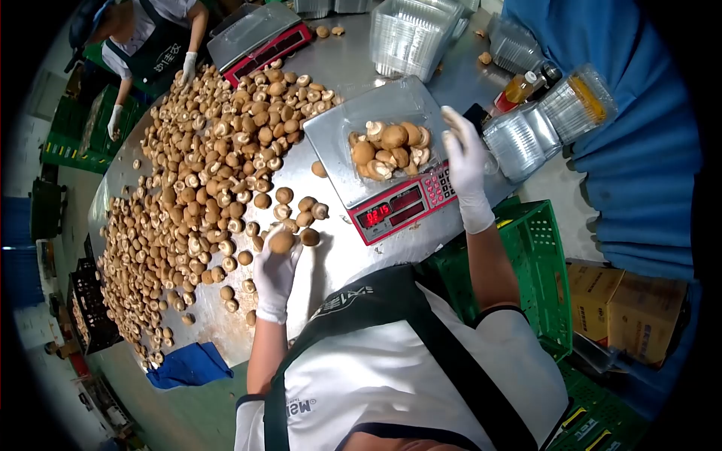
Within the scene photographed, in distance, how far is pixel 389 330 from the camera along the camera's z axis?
0.244 meters

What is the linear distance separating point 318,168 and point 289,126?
0.136 m

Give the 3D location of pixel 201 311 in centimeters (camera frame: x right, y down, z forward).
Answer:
(-49.8, 27.2, 57.5)

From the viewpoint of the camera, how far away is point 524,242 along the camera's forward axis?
671mm

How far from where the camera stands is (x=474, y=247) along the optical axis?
1.153ft

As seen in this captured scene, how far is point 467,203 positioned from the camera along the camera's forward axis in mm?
325

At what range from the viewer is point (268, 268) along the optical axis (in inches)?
14.91

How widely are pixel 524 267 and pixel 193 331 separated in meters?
1.182

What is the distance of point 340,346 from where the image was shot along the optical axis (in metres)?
0.241

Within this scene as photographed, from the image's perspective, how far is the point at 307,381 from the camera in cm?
21.4

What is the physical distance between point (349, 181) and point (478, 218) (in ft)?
0.839

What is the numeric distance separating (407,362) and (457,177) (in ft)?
0.836

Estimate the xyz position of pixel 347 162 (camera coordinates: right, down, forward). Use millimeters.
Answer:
(-20, -128, 454)

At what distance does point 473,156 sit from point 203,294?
0.766 m

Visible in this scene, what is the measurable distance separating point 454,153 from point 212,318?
76.0cm

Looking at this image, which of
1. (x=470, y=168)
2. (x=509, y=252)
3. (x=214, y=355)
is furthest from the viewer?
(x=509, y=252)

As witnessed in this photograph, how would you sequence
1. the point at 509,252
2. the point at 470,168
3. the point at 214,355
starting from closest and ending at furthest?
the point at 470,168
the point at 214,355
the point at 509,252

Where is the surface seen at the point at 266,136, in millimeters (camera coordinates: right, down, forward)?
(-236, -232, 532)

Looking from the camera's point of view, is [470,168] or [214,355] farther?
[214,355]

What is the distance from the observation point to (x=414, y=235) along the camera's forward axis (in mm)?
551

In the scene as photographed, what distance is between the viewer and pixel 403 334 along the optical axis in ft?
0.766

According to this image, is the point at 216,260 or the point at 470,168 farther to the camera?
the point at 216,260
